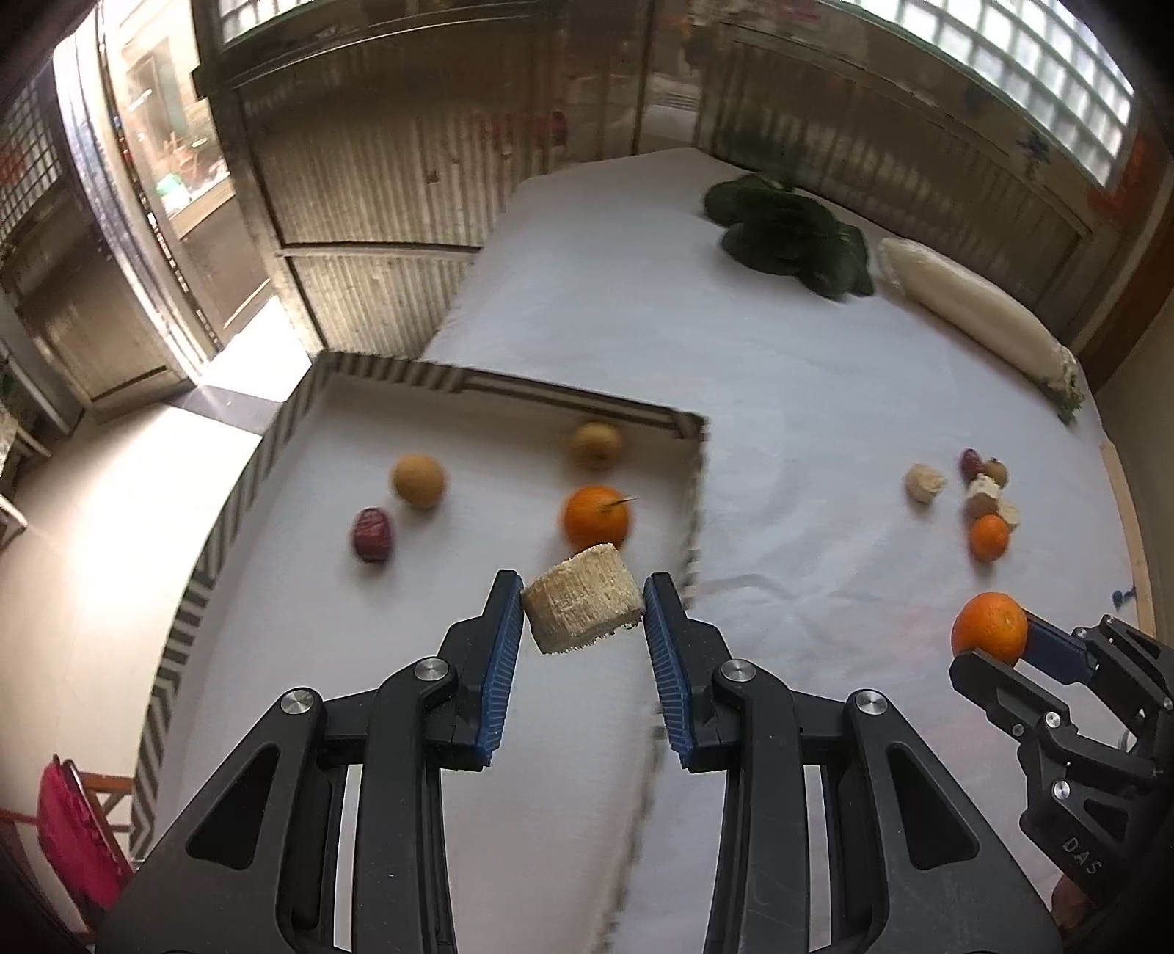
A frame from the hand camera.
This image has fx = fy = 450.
In the camera's view, which way would the brown round fruit at (596, 444) need to slide to line up with the dark red date: left or right? Return JSON.
=> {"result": "left"}
Which direction, left or right, would you tug the dark red date to get it nearer the middle of the image? Return JSON.
=> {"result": "right"}
